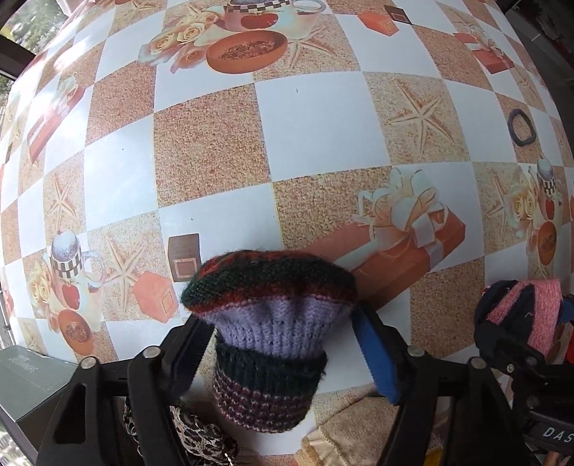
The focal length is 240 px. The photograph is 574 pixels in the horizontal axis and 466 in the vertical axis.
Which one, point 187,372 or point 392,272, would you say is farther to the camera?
point 392,272

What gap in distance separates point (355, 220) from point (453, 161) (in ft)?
0.260

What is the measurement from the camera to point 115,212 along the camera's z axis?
4.72 inches

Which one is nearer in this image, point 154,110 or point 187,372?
point 187,372

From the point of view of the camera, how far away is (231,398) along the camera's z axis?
70 mm

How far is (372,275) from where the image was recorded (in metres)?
0.119

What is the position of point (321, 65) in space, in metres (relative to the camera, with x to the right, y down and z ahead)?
(0.021, -0.103, 0.117)

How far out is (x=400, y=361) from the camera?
6.5 centimetres

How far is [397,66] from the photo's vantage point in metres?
0.116

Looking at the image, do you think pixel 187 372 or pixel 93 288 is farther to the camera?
pixel 93 288

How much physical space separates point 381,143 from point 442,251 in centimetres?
7.2

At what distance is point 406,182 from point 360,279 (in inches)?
2.35

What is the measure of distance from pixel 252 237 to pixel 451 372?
108 millimetres

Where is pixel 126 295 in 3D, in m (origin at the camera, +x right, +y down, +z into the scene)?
(-0.101, 0.038, 0.120)

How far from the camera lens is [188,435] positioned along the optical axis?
0.083 meters

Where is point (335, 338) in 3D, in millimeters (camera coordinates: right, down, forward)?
(27, 58, 120)

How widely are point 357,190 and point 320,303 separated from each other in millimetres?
68

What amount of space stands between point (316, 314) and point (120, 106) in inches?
7.01

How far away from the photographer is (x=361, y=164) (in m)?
0.118

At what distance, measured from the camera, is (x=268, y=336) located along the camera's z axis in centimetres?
7.3

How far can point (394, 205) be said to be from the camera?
4.67 inches
